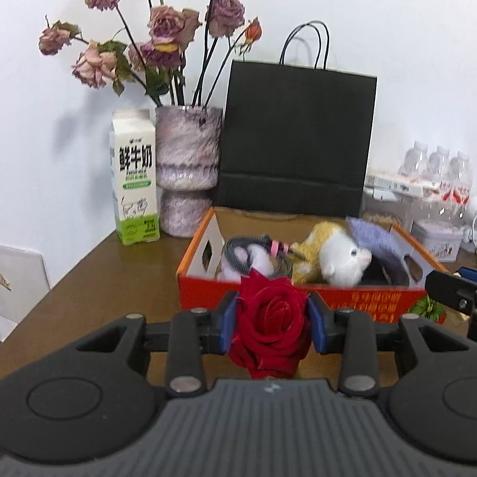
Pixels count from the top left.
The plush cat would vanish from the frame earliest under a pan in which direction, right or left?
left
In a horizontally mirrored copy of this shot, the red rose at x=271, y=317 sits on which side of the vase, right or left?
left
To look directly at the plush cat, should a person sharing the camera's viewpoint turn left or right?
right
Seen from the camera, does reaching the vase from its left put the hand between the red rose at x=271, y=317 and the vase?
no
